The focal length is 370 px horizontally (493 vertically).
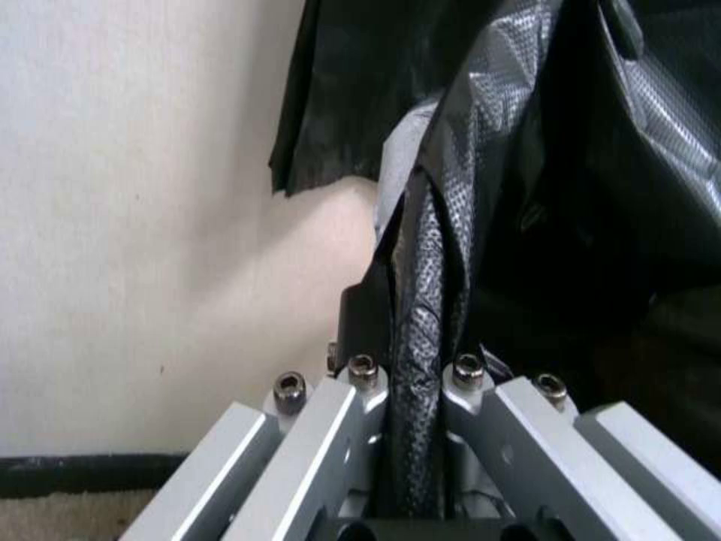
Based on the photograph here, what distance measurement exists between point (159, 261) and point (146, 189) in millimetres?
57

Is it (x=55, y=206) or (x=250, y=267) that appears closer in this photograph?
(x=55, y=206)

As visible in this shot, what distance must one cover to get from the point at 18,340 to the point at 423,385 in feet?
1.31

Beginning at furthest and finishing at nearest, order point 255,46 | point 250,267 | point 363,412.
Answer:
point 250,267 → point 255,46 → point 363,412

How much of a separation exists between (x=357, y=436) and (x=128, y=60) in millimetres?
256

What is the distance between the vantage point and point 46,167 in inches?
10.33

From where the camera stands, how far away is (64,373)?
14.20 inches

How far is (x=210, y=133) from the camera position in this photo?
284 mm

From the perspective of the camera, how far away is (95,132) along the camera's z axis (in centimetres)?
25.9

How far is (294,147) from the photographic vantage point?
9.51 inches

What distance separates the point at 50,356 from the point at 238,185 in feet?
0.75

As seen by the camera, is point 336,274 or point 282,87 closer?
point 282,87

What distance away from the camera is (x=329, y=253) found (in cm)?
37.2

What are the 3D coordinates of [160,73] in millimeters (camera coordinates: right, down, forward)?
(-139, -104, 252)

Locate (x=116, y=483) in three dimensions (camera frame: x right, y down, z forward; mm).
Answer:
(-297, 193, 441)

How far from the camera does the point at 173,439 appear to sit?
1.463 ft

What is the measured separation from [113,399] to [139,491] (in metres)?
0.12

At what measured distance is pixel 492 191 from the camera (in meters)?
0.12

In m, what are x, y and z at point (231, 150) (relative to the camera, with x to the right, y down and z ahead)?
(-0.105, -0.074, 0.297)

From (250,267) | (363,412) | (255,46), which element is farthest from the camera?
(250,267)

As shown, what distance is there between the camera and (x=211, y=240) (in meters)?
0.33

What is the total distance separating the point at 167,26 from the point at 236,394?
0.30 meters

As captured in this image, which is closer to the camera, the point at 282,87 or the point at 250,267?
the point at 282,87
